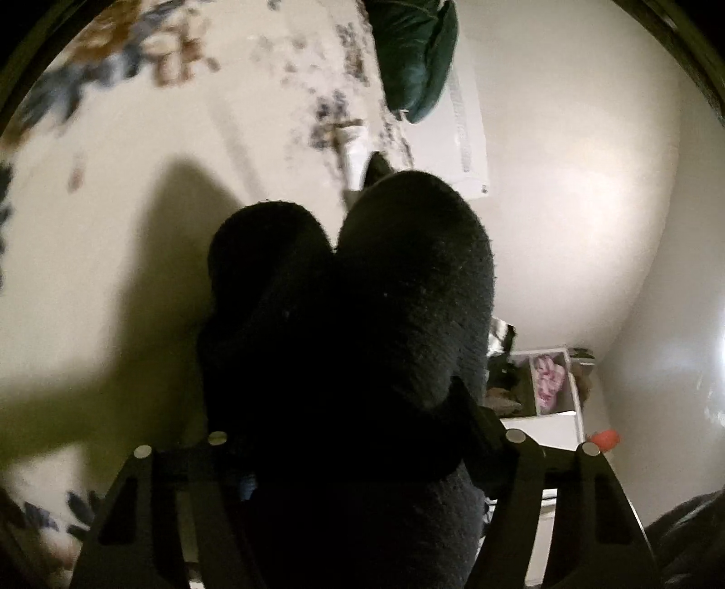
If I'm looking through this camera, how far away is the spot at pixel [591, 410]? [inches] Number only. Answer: 85.9
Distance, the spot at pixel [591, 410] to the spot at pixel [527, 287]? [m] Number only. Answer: 1.756
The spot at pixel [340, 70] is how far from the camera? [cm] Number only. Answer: 33.3
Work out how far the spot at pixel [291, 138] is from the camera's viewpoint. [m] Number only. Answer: 0.219
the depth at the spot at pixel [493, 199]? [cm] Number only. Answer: 167.6
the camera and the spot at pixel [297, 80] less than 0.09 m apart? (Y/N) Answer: N
